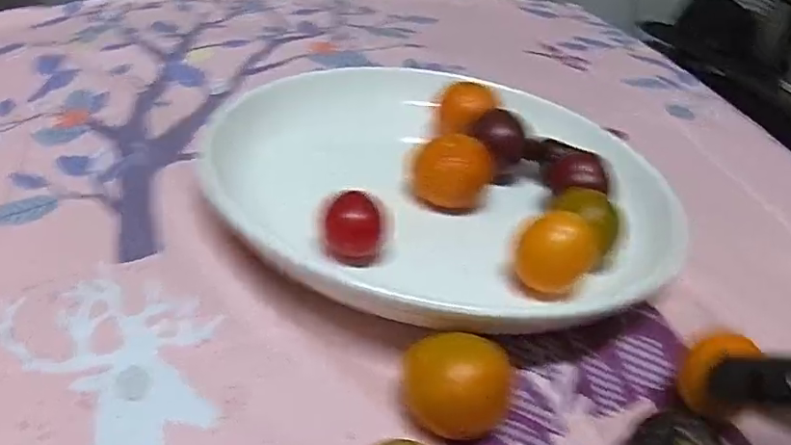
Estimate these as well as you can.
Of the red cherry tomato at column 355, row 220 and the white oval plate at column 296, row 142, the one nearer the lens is the red cherry tomato.
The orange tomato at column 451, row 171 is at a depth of 294mm.
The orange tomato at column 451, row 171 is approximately 42mm in width.
